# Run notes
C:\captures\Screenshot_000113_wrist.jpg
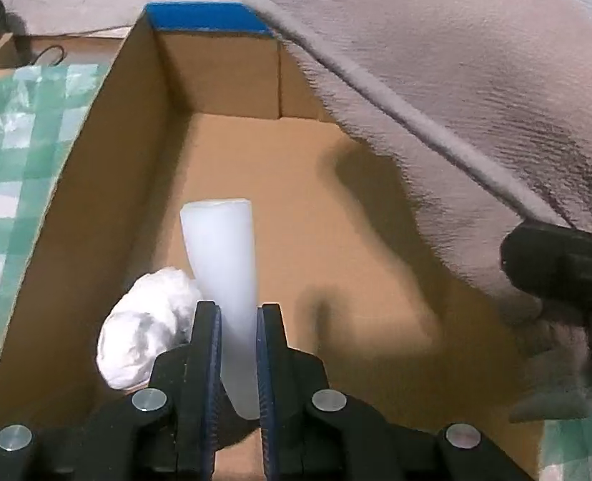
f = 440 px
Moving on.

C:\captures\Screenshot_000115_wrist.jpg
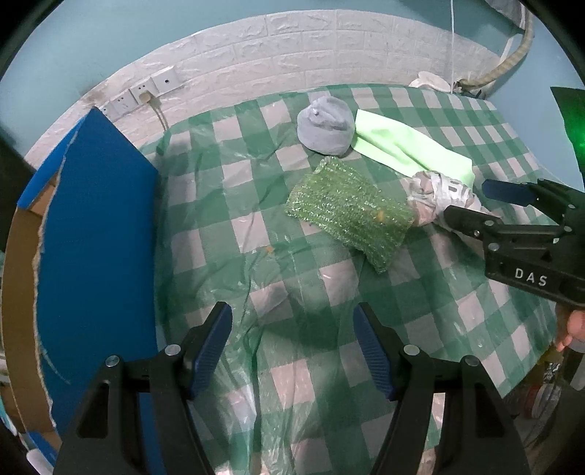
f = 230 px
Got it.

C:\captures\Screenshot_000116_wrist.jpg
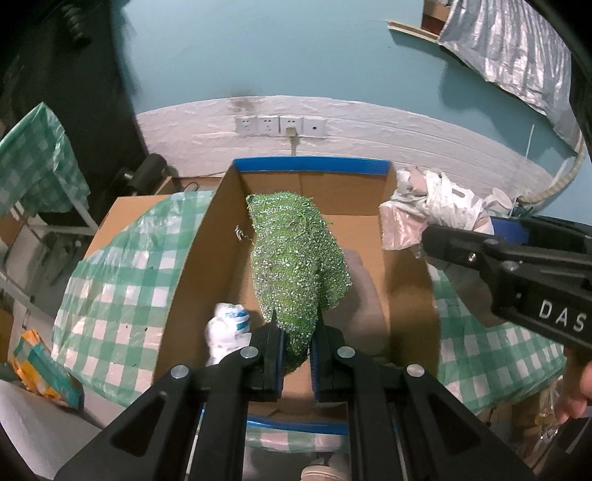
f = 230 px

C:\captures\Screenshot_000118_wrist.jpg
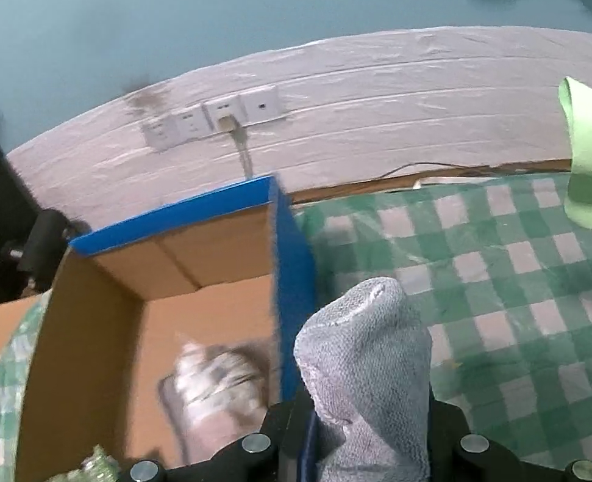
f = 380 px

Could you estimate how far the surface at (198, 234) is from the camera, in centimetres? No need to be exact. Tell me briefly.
Estimated at 32 centimetres.
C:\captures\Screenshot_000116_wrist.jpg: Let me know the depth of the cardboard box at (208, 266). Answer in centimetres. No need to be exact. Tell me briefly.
Around 25 centimetres.
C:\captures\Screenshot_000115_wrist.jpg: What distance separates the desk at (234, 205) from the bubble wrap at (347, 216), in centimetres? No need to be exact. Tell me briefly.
approx 10 centimetres
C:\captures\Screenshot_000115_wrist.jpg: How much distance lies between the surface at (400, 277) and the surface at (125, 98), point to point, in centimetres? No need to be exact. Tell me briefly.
Close to 84 centimetres.
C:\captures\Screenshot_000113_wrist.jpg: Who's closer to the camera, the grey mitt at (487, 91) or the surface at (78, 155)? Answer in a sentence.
The grey mitt at (487, 91) is closest.
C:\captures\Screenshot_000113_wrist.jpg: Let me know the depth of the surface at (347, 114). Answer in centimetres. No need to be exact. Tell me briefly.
About 14 centimetres from the camera.
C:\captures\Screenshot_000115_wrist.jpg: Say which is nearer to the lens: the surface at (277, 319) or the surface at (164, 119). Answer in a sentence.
Pretty sure it's the surface at (277, 319).
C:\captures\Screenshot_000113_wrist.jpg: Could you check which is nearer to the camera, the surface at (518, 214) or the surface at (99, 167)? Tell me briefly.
Going with the surface at (518, 214).
